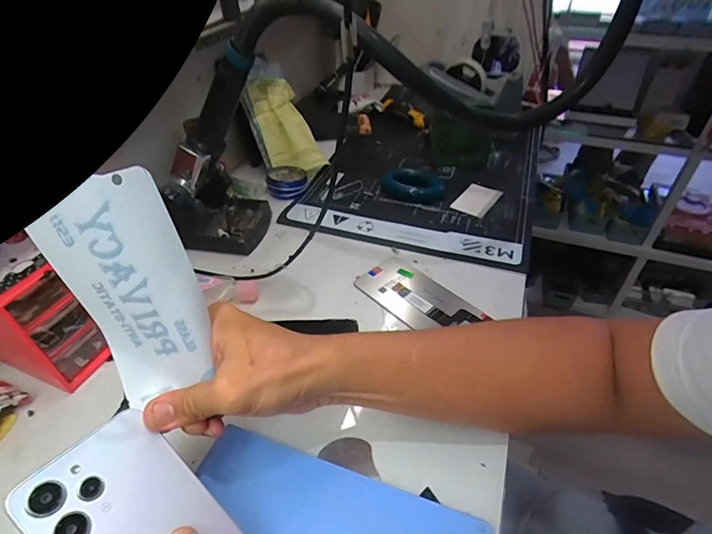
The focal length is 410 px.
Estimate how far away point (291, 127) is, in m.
0.639
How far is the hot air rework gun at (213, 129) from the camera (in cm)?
45.2
